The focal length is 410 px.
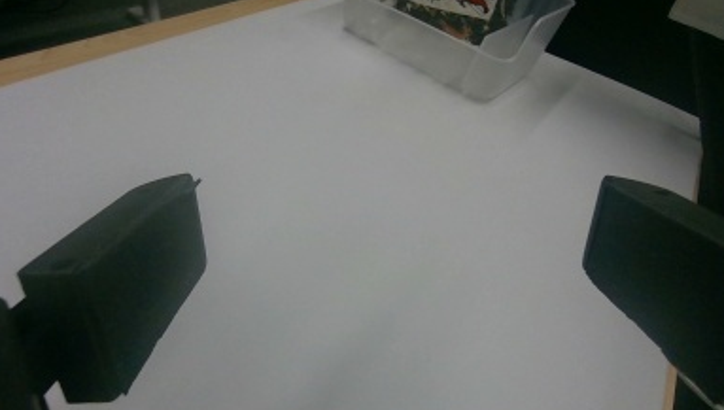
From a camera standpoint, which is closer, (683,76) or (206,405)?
(206,405)

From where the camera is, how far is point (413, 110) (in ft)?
1.34

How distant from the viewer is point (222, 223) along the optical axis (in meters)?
0.27

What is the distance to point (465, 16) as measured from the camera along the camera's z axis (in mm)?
446

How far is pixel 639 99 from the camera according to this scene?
518mm

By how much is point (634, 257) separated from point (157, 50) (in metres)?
0.45

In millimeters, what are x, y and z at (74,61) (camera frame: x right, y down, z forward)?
(-260, -130, 372)

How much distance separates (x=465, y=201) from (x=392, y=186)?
61 millimetres

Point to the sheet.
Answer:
(458, 34)

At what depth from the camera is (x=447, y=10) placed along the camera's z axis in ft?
1.50

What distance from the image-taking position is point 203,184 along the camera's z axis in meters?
0.29

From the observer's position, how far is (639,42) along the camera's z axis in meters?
0.52

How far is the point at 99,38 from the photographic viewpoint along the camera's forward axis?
40.8cm

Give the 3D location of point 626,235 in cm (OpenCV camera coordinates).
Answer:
(5.2, 0.6, 7.9)

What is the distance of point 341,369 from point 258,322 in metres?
0.05

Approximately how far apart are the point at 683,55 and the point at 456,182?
390mm

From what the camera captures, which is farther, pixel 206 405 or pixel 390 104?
pixel 390 104

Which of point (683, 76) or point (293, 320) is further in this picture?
point (683, 76)
